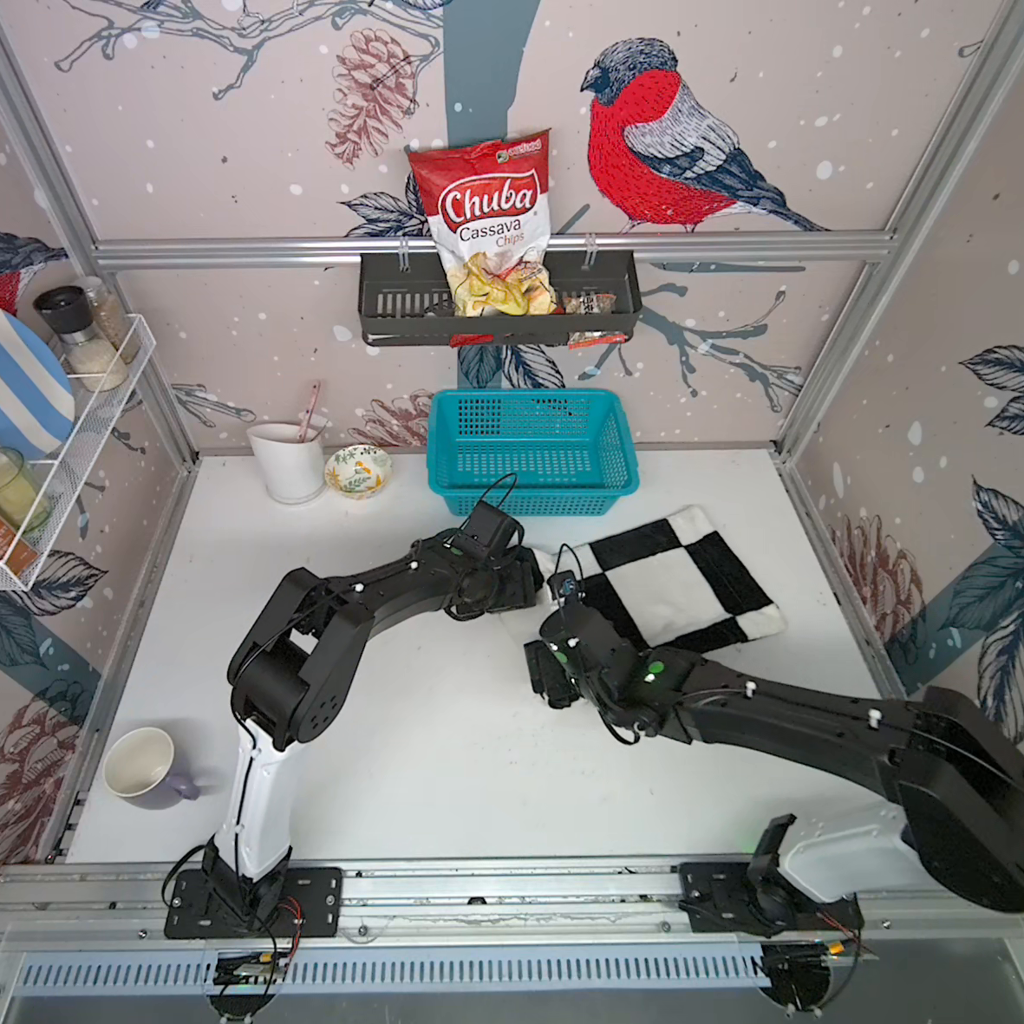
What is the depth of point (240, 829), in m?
0.61
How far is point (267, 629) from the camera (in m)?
0.56
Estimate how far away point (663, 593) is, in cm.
101.3
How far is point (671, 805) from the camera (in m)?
0.83
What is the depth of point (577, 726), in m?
0.89
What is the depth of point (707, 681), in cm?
58.2
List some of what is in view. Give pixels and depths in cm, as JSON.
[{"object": "purple white cup", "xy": [145, 754], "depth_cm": 77.8}, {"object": "small floral ceramic bowl", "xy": [359, 472], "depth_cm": 119.3}, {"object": "white mug with straw", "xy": [289, 453], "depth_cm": 106.2}]
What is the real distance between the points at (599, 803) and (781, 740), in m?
0.38
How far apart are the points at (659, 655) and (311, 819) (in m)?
0.51
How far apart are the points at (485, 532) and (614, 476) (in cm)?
41.5
